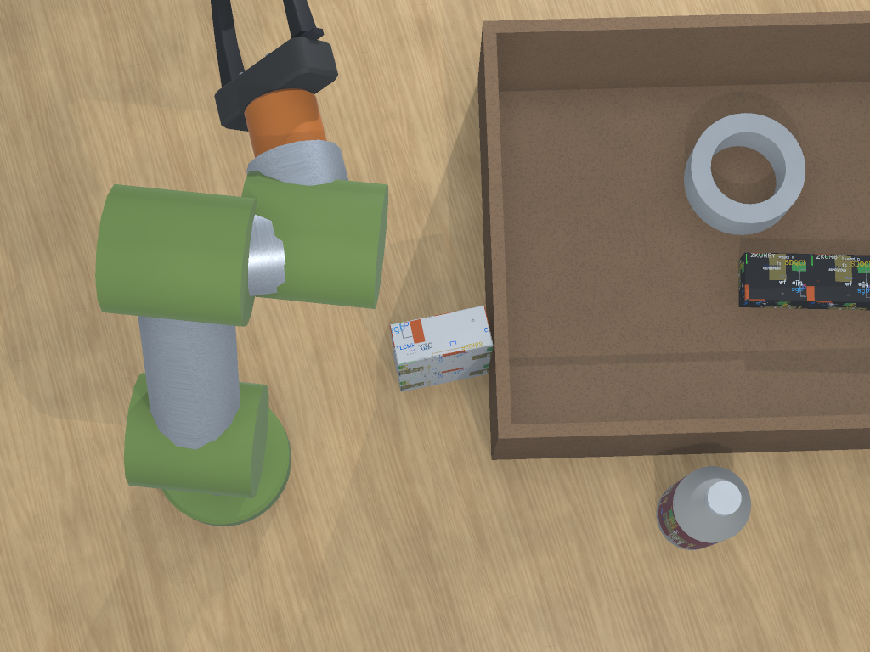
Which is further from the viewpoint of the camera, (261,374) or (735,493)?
(261,374)

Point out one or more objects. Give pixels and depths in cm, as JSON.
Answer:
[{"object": "box", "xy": [442, 348], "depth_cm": 150.1}]

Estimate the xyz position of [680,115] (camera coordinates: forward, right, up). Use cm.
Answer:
(171.4, 25.8, 22.0)

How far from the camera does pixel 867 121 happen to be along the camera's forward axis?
5.621 ft

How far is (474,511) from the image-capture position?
1.64 m

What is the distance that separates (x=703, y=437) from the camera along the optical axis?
1517 mm

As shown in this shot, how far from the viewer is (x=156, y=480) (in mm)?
1422

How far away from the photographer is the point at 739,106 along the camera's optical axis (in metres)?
1.72

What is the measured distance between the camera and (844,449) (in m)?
1.65

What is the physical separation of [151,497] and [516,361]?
391 millimetres

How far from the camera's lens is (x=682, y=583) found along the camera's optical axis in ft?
5.32

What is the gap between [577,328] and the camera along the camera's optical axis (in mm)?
1670

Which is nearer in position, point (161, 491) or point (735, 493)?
point (735, 493)

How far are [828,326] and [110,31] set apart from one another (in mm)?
811

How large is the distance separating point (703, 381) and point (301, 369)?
16.09 inches

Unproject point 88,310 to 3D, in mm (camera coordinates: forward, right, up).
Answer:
(1675, -354, 16)

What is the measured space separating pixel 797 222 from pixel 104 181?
719mm

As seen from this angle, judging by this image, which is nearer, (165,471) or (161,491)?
(165,471)
